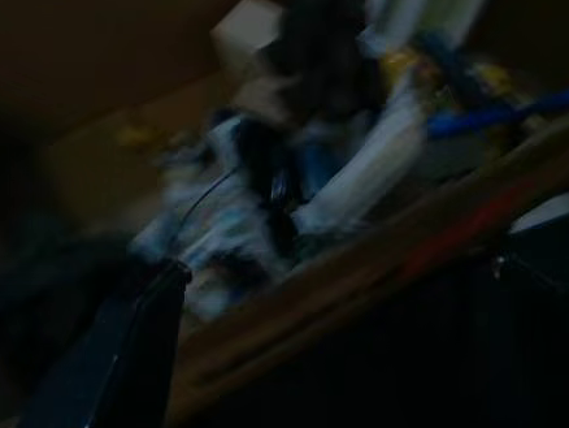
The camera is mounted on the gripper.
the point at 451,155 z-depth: 345 mm
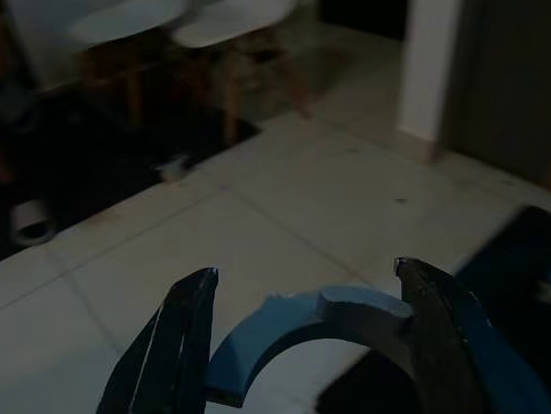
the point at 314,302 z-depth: 104 mm
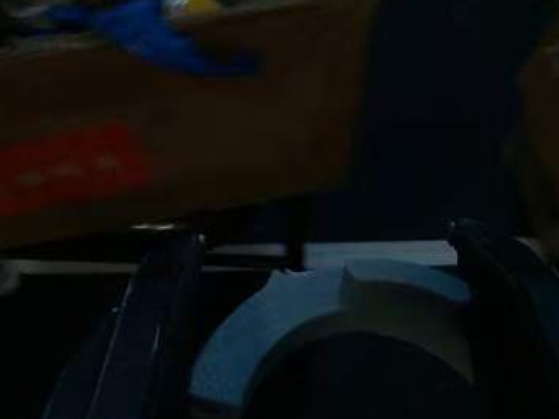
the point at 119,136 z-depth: 301 mm
